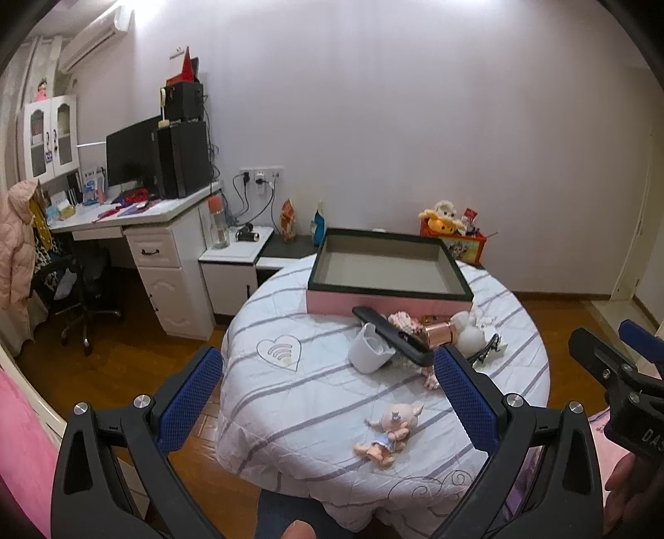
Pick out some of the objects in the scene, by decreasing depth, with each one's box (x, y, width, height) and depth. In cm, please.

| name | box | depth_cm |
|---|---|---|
| clear water bottle | [208, 194, 22, 55] | 120.7 |
| red toy box | [420, 220, 67, 46] | 118.5 |
| white plush toy | [434, 200, 33, 36] | 113.2 |
| black computer monitor | [106, 116, 55, 73] | 110.7 |
| black computer tower | [152, 121, 59, 78] | 95.0 |
| pink box | [306, 228, 167, 89] | 54.0 |
| rose gold cup | [417, 322, 41, 28] | 33.9 |
| white plastic cup | [347, 323, 48, 51] | 31.4 |
| pig doll figurine | [353, 404, 70, 63] | 22.8 |

